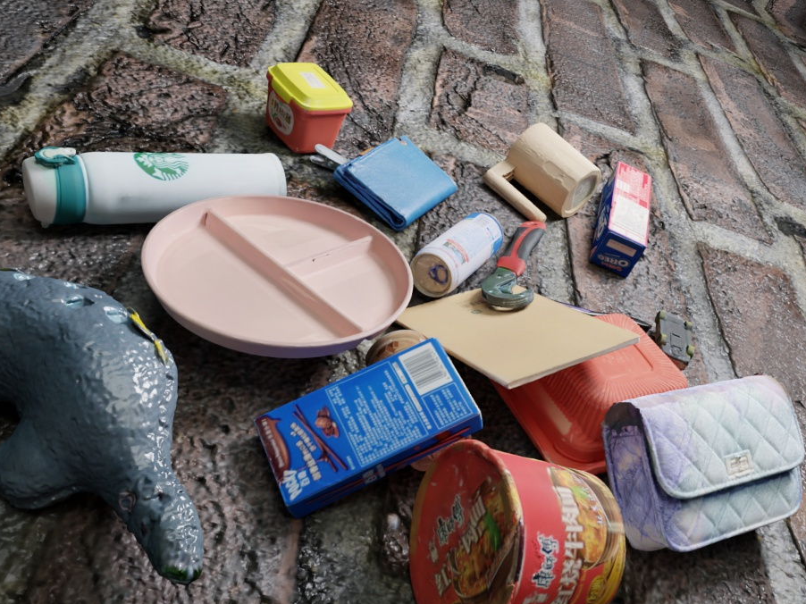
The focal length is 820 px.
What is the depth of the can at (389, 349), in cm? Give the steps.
Edges: (400, 329), (415, 469)
Physical size ≈ 12.0 cm
Size in the image = √((415 − 400)² + (469 − 329)²) = 141 px
Distance from the camera = focal length × physical size ÷ size in the image = 820 × 12.0 ÷ 141 = 69.8 cm
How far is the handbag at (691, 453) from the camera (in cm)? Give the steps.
Edges: (609, 481), (803, 442)
Physical size ≈ 17.7 cm
Size in the image = √((803 − 609)² + (481 − 442)²) = 198 px
Distance from the camera = focal length × physical size ÷ size in the image = 820 × 17.7 ÷ 198 = 73.3 cm
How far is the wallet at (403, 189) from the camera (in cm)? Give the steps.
Edges: (334, 171), (456, 188)
Physical size ≈ 14.6 cm
Size in the image = √((456 − 334)² + (188 − 171)²) = 123 px
Distance from the camera = focal length × physical size ÷ size in the image = 820 × 14.6 ÷ 123 = 97.3 cm
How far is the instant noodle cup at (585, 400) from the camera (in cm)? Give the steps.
Edges: (545, 459), (684, 365)
Physical size ≈ 16.2 cm
Size in the image = √((684 − 545)² + (459 − 365)²) = 168 px
Distance from the camera = focal length × physical size ÷ size in the image = 820 × 16.2 ÷ 168 = 79.1 cm
